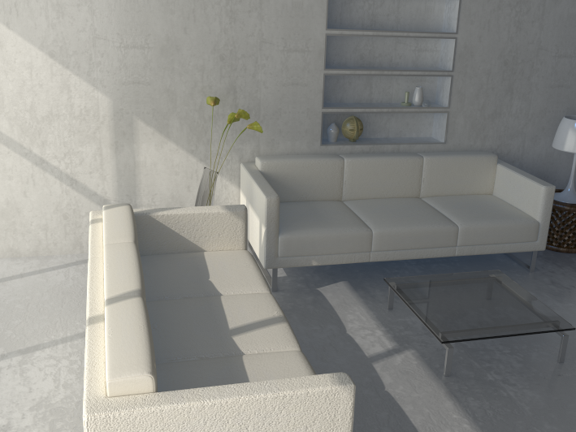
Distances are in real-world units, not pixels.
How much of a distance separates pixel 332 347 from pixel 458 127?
2210mm

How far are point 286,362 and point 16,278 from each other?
7.54ft

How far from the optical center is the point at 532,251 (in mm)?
4614

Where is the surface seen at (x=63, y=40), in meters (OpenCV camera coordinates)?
(-1.31, -1.02, 4.35)

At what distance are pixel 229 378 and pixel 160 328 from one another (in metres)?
0.50

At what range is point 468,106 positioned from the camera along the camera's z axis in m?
5.09

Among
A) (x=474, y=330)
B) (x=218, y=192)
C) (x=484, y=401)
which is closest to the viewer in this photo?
(x=484, y=401)

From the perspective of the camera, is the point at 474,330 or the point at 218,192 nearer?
the point at 474,330

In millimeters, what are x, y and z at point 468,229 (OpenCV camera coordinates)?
(1120, 83, 4421)

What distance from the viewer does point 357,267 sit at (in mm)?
4665

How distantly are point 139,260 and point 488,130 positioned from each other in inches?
124

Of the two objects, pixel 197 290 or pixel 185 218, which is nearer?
pixel 197 290

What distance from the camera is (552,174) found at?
543 cm

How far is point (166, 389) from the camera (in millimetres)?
2536

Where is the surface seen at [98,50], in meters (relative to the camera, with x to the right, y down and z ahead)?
(-1.12, -0.98, 4.41)

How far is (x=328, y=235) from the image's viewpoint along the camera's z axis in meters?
4.21

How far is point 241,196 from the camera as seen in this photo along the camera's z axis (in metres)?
4.80

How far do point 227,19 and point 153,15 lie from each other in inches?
17.5

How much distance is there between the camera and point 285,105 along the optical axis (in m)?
4.78

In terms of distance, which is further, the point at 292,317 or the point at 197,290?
the point at 292,317

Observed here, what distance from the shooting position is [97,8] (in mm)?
4338

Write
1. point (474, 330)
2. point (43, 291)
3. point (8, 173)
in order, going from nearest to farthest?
point (474, 330) < point (43, 291) < point (8, 173)

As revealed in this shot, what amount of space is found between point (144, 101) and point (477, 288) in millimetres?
2318
